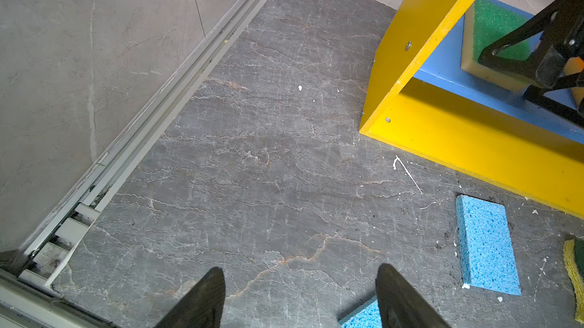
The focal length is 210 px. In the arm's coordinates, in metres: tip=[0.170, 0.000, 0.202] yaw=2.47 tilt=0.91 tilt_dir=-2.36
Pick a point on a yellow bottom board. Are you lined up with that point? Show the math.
Yellow bottom board: pixel (441, 126)
Where the gripper would land, going straight down: (274, 272)
Error right in the image ~ 0.290 m
Error up in the image ~ 0.219 m
Image right, in the arm's axes = (cos(yaw), sin(yaw)) = (cos(2.47), sin(2.47)) = (-0.783, 0.622)
Image up, in the arm's axes = (-sin(yaw), cos(yaw)) = (-0.622, -0.783)
Move = error right * image right + error up * image up = 0.290 * (-0.783, 0.622) + 0.219 * (-0.622, -0.783) = (-0.363, 0.009) m
Target = tip + move = (0.170, 0.000) + (-0.363, 0.009) = (-0.193, 0.009) m
Distance to move = sqrt((-0.363)**2 + 0.009**2) = 0.363 m
Lined up (within 0.02 m)? 0.363 >= 0.02, so no
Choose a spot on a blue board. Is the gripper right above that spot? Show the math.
Blue board: pixel (441, 72)
Where the gripper would land, going straight down: (274, 272)
Error right in the image ~ 0.171 m
Error up in the image ~ 0.192 m
Image right, in the arm's axes = (cos(yaw), sin(yaw)) = (cos(2.47), sin(2.47)) = (-0.783, 0.622)
Image up, in the arm's axes = (-sin(yaw), cos(yaw)) = (-0.622, -0.783)
Move = error right * image right + error up * image up = 0.171 * (-0.783, 0.622) + 0.192 * (-0.622, -0.783) = (-0.253, -0.044) m
Target = tip + move = (0.170, 0.000) + (-0.253, -0.044) = (-0.083, -0.044) m
Distance to move = sqrt((-0.253)**2 + (-0.044)**2) = 0.257 m
Lined up (within 0.02 m)? 0.257 >= 0.02, so no
